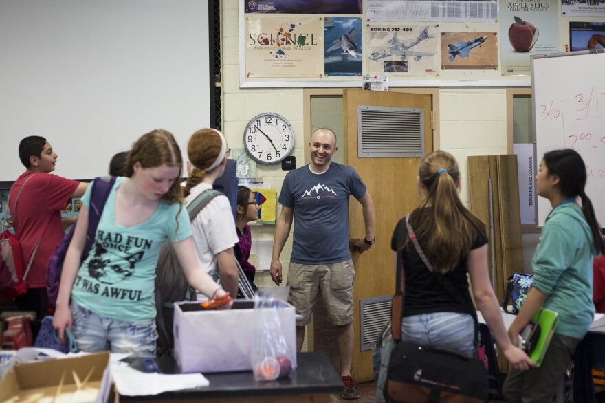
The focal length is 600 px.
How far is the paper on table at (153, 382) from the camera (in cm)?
165.3
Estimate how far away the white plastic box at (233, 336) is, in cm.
173.3
